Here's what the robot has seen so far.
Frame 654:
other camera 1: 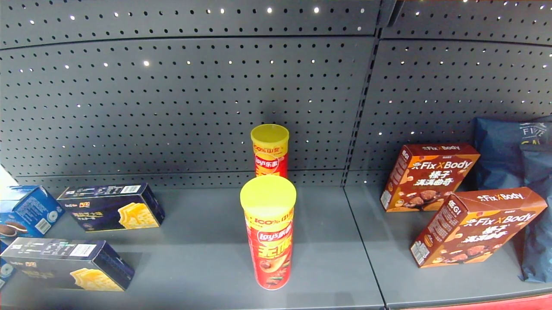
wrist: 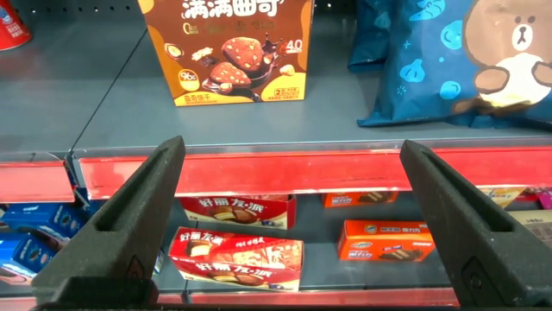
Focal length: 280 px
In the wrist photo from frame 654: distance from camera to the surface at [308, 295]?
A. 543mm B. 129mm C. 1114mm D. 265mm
A
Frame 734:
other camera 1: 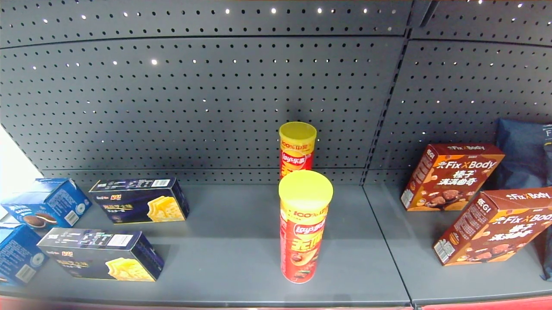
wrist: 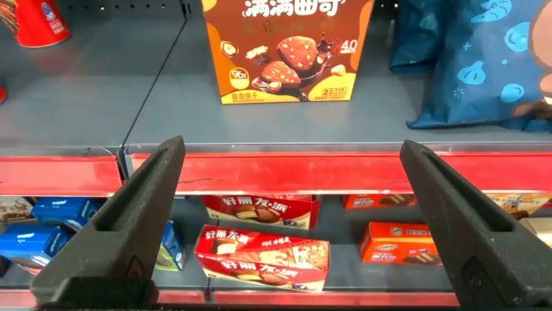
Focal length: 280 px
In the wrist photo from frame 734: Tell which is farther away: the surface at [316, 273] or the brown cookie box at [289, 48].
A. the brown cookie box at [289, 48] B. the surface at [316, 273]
B
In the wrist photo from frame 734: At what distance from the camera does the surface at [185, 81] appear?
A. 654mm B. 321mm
B
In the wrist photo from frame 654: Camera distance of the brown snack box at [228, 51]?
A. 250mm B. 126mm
A
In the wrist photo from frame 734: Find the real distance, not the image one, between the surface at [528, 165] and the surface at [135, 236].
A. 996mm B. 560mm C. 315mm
C
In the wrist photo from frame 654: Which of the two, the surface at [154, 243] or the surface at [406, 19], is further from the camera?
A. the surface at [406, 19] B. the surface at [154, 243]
A
